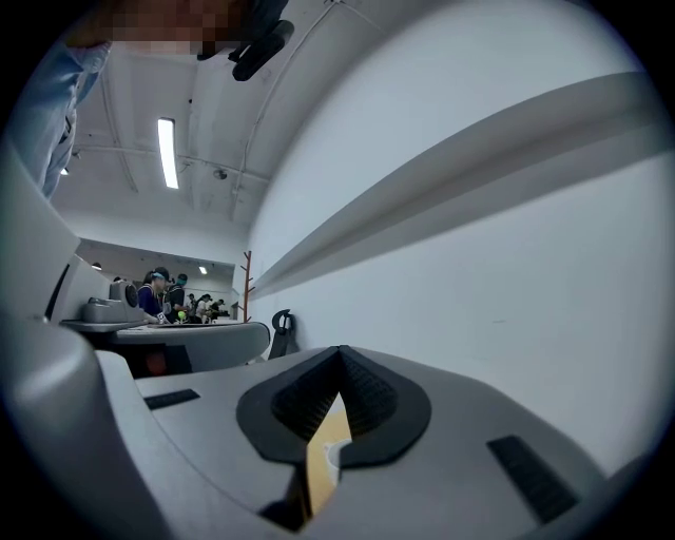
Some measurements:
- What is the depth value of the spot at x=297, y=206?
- Maybe 37.3 inches.
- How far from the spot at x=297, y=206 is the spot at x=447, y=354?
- 40.5 inches or so.
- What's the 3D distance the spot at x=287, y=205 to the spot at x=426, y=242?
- It's about 40.5 inches.
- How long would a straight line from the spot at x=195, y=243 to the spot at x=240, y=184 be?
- About 67.5 inches, straight-line.
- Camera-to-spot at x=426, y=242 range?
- Somewhere near 18.5 inches.
